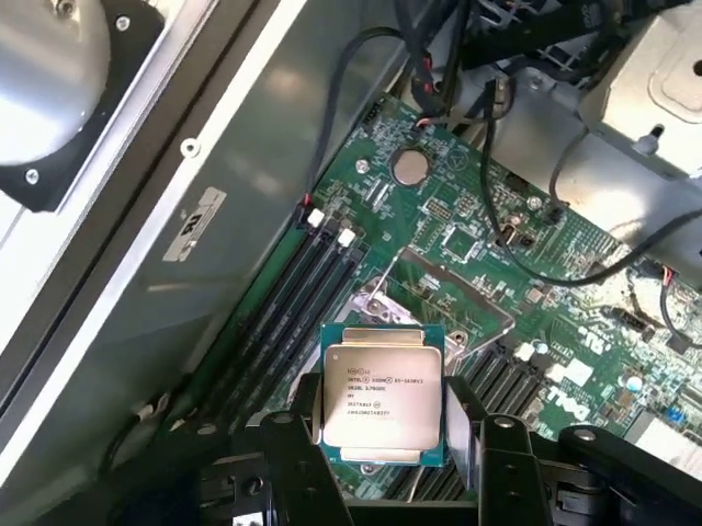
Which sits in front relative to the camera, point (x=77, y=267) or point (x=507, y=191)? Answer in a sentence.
Point (x=77, y=267) is nearer.
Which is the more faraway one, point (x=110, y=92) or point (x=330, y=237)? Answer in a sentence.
Point (x=110, y=92) lies farther out.
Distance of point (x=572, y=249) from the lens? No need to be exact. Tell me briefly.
Depth: 25 cm.
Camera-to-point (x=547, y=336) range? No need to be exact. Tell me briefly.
Close to 25 cm.
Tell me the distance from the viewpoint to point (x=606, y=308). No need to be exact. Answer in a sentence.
The depth is 25 cm.
